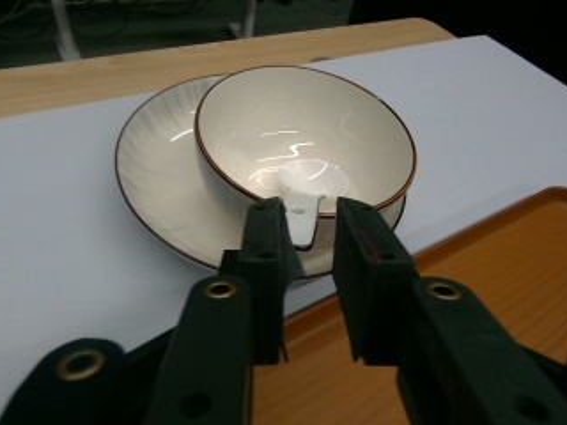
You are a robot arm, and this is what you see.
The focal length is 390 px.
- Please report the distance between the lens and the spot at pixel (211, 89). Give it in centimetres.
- approximately 20.2 centimetres
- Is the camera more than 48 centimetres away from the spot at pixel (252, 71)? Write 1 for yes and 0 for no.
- 0
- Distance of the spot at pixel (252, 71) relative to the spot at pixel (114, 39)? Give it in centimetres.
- approximately 167.7 centimetres
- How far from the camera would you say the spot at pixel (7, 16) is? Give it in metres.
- approximately 1.508 metres
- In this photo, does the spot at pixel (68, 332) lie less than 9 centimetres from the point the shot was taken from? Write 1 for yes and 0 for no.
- 0
